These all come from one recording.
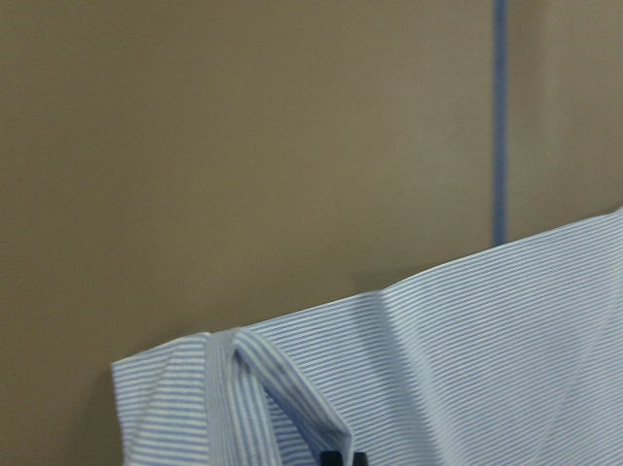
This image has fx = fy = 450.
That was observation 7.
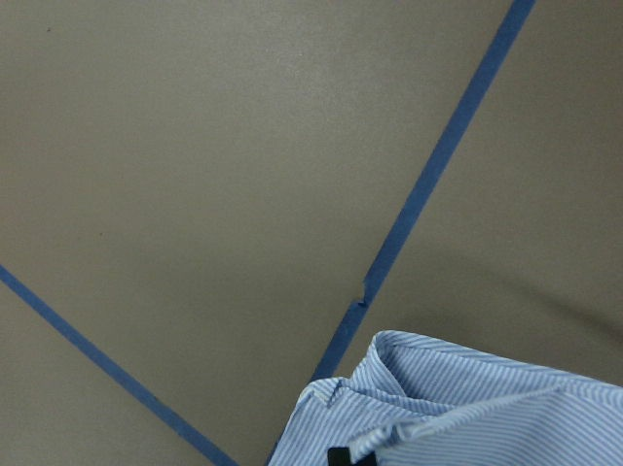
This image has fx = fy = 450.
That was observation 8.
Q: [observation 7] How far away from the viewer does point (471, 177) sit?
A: about 30.3cm
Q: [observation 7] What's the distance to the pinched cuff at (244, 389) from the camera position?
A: about 21.2cm
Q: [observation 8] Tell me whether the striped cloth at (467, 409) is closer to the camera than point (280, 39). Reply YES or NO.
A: YES
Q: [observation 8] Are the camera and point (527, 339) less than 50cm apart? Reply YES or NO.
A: YES
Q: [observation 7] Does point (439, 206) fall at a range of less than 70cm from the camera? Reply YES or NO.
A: YES
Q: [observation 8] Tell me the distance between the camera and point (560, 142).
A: about 21.2cm
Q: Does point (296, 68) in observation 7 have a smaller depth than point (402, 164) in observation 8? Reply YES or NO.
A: NO
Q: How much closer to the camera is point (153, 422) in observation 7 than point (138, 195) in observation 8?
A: 9.0cm
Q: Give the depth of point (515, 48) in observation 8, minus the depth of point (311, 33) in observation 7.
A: -6.7cm
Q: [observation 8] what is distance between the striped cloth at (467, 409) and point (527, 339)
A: about 4.8cm
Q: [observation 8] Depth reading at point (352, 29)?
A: about 25.7cm
